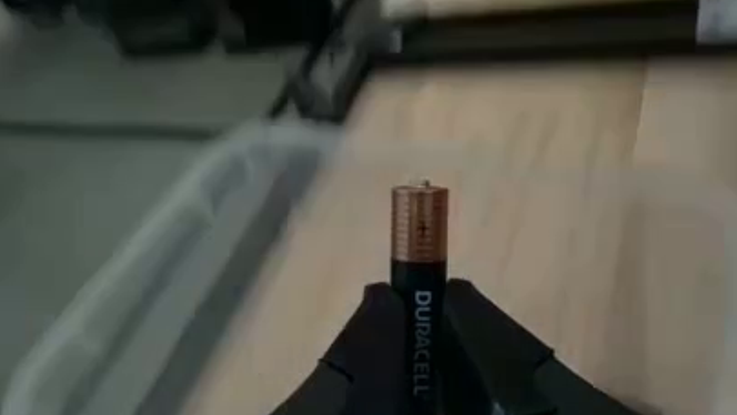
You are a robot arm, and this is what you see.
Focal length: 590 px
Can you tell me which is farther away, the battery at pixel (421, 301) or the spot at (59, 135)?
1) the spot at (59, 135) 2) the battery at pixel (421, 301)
1
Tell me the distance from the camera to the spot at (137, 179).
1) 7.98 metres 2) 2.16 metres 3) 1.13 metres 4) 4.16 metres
2
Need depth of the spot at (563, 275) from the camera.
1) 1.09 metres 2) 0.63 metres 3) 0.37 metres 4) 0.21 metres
3
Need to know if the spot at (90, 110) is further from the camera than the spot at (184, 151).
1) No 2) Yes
2
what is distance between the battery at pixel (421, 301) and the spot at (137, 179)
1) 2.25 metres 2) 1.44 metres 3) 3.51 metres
1
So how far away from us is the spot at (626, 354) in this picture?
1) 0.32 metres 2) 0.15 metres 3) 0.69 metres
1
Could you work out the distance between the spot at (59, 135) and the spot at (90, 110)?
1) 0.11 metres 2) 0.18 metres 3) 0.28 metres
2
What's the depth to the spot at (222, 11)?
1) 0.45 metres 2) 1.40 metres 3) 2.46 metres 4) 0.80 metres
3
